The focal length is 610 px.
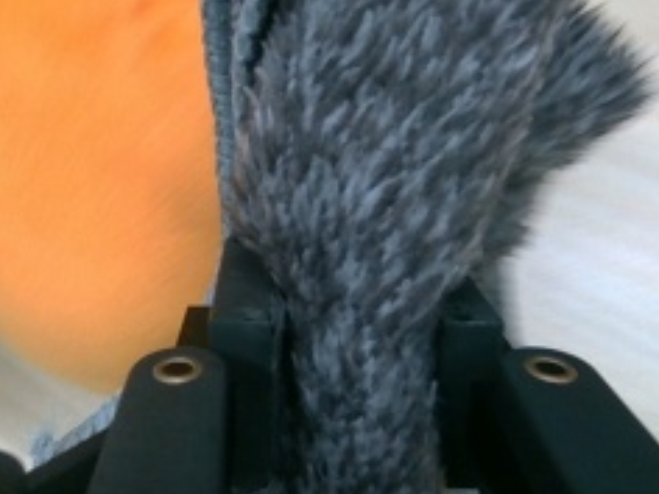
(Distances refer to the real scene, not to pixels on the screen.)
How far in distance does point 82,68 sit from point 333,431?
2.88 inches

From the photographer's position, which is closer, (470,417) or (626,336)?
(470,417)

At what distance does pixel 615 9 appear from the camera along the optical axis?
23.6cm

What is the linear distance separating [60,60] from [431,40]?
0.07m

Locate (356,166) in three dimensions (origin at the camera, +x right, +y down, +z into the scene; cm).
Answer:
(0.3, -1.0, 7.3)

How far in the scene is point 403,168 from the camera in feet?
0.24

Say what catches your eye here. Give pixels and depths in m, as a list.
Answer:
- grey fabric (397, 110): 0.071 m
- orange plush (48, 180): 0.104 m

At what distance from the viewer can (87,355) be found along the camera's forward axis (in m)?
0.11

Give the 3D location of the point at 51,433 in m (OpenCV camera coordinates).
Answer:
(-0.087, 0.058, 0.183)

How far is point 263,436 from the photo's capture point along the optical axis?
7.6cm

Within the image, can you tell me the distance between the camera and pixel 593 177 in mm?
211

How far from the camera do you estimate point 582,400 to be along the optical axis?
0.223ft

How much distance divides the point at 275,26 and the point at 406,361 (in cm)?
4.5

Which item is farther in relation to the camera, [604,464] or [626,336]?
[626,336]

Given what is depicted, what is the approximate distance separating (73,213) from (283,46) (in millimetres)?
53

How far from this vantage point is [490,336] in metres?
0.08

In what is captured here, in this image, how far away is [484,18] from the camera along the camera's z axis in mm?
69
